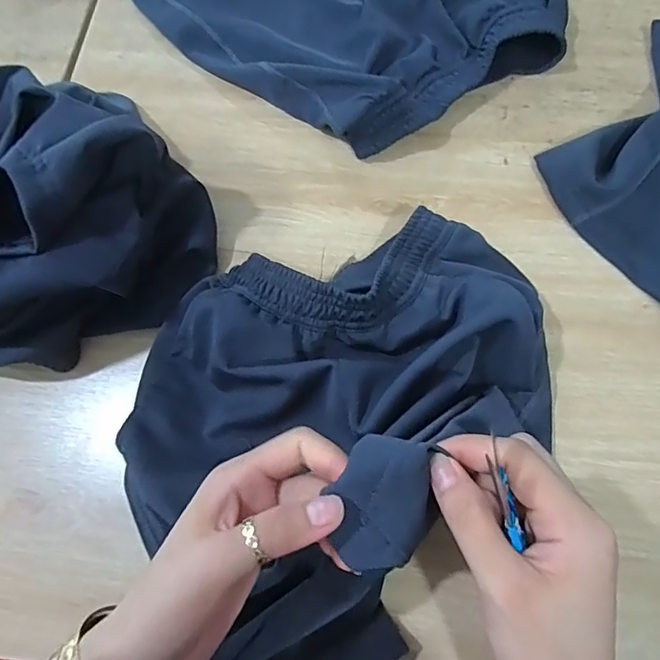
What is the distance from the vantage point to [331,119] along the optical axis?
1.397 ft

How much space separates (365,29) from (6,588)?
520mm

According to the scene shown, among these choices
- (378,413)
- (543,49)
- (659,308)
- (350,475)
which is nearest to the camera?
(350,475)

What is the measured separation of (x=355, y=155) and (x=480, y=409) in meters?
0.252

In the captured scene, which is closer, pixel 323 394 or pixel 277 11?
pixel 323 394

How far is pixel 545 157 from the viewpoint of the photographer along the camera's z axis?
1.369 feet

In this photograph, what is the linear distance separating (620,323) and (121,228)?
38.3cm

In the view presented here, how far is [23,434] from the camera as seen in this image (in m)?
0.408

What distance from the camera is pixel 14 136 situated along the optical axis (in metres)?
0.326

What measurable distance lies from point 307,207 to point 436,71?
17.1cm

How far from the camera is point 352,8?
0.447 metres

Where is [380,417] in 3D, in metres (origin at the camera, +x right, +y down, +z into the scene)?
(0.034, 0.054, 0.327)

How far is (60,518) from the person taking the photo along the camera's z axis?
386mm

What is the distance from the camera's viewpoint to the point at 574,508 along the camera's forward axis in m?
0.202

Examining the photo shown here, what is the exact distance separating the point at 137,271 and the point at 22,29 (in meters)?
0.355

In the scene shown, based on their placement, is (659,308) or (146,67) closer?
(659,308)

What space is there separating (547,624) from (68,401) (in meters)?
0.362

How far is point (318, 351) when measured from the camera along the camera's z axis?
37.1cm

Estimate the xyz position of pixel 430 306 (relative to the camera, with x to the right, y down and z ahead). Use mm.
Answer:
(75, -19, 367)

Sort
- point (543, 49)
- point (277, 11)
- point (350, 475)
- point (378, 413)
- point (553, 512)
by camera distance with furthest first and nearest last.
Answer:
point (277, 11) > point (543, 49) > point (378, 413) > point (350, 475) > point (553, 512)

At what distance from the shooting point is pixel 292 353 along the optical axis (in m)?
0.356

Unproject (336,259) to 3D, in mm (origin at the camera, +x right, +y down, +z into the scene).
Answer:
(7, -61, 420)

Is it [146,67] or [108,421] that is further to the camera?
[146,67]
